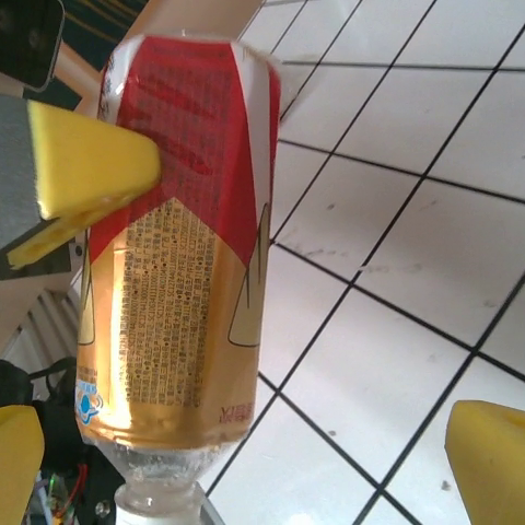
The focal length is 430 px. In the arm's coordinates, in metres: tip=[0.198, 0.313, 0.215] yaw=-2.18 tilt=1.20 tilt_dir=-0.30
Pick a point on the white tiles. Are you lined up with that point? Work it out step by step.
White tiles: at (409, 219)
Where the gripper would land if lowered straight down: (488, 513)
Error right in the image ≈ 0.010 m (measured in the arm's xy plane; from this camera angle, the point appears left of the landing spot)
Error up in the image ≈ 0.192 m
Image right, in the arm's axes = (cos(yaw), sin(yaw)) = (cos(-2.18), sin(-2.18)) = (-0.572, -0.820)
Image up, in the arm's axes = (-sin(yaw), cos(yaw)) = (0.820, -0.572)
Move = error right * image right + error up * image up = 0.010 * (-0.572, -0.820) + 0.192 * (0.820, -0.572) = (0.152, -0.118) m
Goal = tip + move = (0.198, 0.313) + (0.152, -0.118) = (0.350, 0.195) m
Length of the move = sqrt(0.152^2 + (-0.118)^2) = 0.192 m
Lined up (within 0.02 m)? 0.192 >= 0.02, so no
